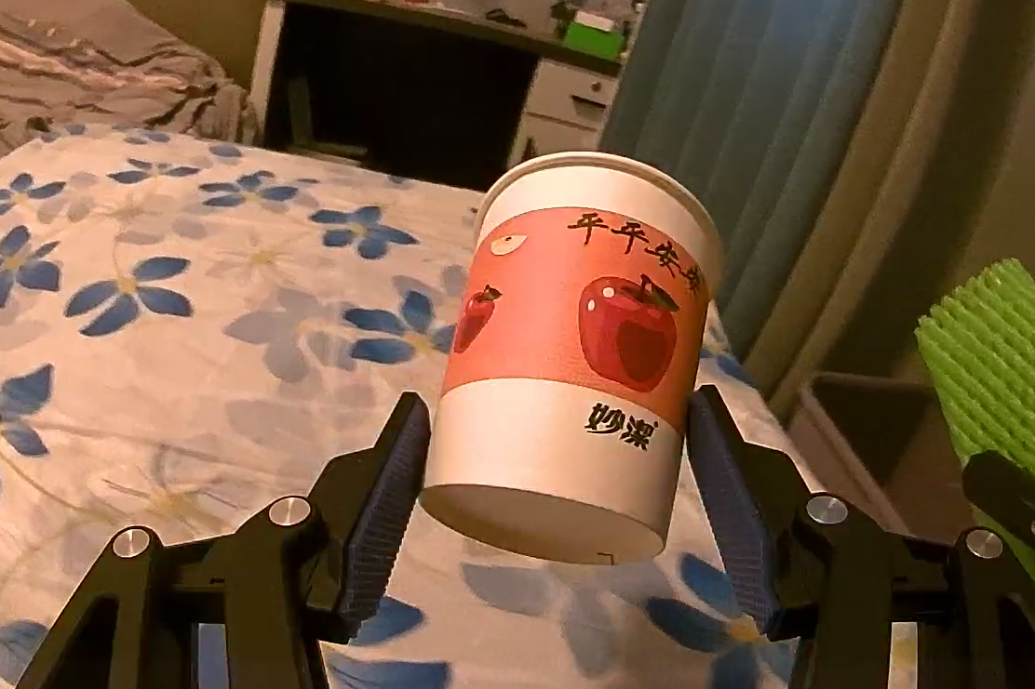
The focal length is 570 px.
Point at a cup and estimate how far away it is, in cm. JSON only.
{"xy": [557, 432], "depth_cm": 9.6}
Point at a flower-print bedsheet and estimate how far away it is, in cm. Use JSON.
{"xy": [113, 331], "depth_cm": 26.8}
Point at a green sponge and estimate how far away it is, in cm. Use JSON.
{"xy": [1018, 382], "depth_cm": 14.0}
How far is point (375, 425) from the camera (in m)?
0.29
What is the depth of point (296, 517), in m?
0.07
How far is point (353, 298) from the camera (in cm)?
39.3
